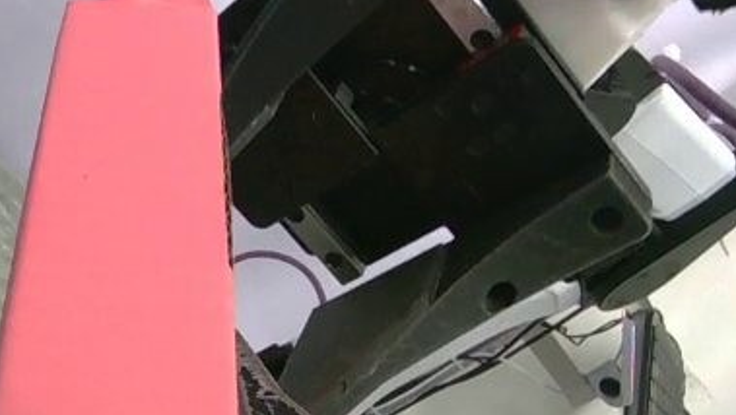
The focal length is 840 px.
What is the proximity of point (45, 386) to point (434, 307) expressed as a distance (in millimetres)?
155

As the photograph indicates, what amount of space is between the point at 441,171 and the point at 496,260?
0.102 ft

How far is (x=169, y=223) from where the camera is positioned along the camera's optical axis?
0.097 meters

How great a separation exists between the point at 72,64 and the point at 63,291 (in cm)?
4.3

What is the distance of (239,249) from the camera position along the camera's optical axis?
0.882 metres

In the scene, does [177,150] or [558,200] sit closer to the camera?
[177,150]

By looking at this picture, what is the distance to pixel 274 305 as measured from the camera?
3.028 ft

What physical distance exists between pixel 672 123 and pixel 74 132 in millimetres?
410

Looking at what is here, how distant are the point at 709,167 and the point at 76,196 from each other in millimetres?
471

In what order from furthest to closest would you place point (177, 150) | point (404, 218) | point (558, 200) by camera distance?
point (404, 218) > point (558, 200) > point (177, 150)

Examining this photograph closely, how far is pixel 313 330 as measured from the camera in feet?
0.828

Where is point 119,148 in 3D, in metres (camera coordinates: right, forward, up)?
(-0.032, 0.105, 0.008)

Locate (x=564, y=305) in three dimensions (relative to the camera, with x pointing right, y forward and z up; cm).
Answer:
(12.3, 58.2, -6.4)

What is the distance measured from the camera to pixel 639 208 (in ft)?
0.760

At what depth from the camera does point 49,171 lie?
0.100 m

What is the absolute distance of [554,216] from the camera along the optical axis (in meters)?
0.229

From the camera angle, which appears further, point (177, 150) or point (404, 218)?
point (404, 218)

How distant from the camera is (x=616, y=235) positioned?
0.769 feet

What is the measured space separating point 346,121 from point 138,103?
0.130 meters

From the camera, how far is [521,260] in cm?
23.2

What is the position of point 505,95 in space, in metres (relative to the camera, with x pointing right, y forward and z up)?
(0.034, 0.232, 0.029)

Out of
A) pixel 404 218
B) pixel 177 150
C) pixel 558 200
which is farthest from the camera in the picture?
pixel 404 218
